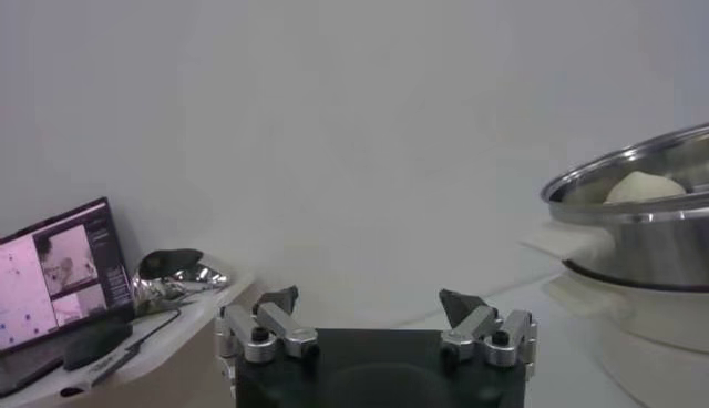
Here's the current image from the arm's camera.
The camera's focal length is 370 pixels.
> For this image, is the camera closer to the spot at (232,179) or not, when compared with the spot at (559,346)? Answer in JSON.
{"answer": false}
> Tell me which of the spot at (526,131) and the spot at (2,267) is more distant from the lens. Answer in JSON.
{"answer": "spot at (2,267)"}
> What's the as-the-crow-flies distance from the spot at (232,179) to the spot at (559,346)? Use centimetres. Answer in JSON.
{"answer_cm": 65.0}
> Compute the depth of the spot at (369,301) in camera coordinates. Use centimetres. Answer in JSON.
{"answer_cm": 75.3}
